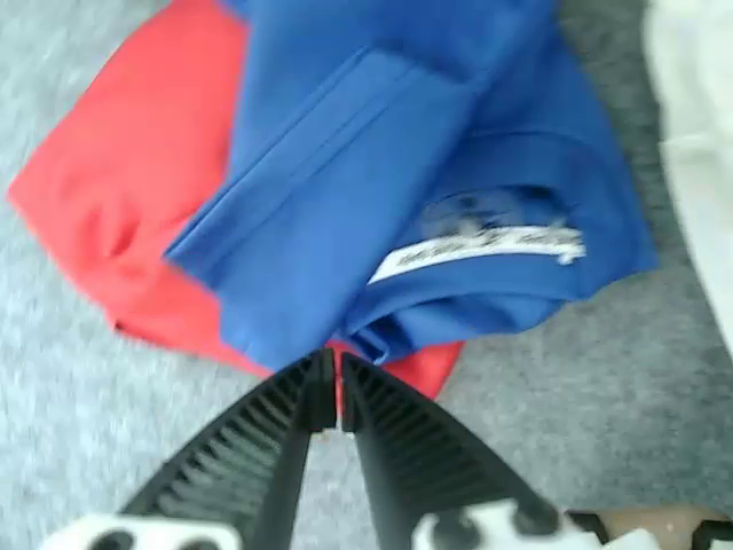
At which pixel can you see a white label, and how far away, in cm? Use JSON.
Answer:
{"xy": [477, 245], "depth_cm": 19.9}

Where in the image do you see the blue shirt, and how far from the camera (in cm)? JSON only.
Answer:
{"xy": [401, 173], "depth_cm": 18.0}

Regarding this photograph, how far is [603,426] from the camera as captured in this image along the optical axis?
0.711 ft

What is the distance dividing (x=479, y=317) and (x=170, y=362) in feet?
0.499

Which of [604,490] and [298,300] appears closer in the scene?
[298,300]

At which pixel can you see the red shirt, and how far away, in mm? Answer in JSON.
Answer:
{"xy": [126, 196], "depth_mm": 208}

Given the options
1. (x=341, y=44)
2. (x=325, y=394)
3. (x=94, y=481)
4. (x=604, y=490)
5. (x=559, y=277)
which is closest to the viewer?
(x=325, y=394)

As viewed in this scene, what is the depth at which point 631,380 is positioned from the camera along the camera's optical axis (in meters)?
0.212

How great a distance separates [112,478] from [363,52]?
0.803 ft

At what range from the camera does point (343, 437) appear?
0.242 m

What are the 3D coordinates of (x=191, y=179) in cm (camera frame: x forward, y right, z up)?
(19.9, -6.7, 3.7)

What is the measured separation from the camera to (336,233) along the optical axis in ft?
0.600

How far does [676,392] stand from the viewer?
21.0 cm

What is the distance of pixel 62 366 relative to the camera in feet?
0.874

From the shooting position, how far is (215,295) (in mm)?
191

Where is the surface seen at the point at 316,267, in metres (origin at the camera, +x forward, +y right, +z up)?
(0.185, -0.017, 0.003)

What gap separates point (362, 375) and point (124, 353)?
0.584ft

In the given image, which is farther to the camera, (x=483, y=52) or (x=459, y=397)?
(x=459, y=397)

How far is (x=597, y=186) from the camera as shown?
189 mm

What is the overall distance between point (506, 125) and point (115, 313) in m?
0.174
